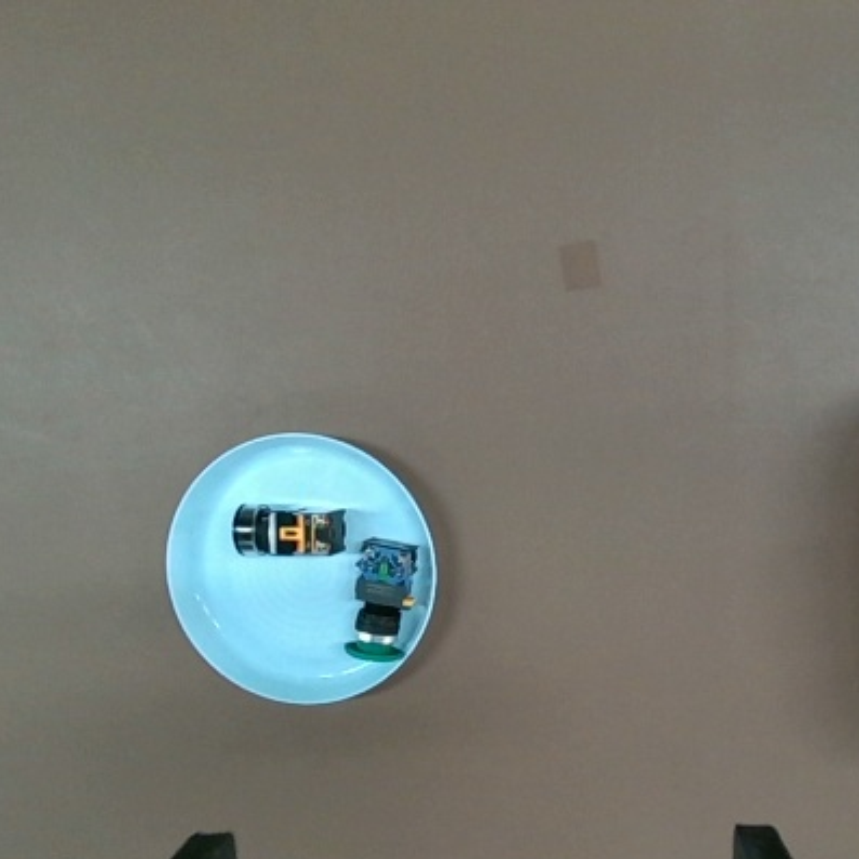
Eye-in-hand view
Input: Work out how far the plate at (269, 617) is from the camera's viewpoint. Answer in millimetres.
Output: 588 millimetres.
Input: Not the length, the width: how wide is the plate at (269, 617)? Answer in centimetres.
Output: 18.4 centimetres.
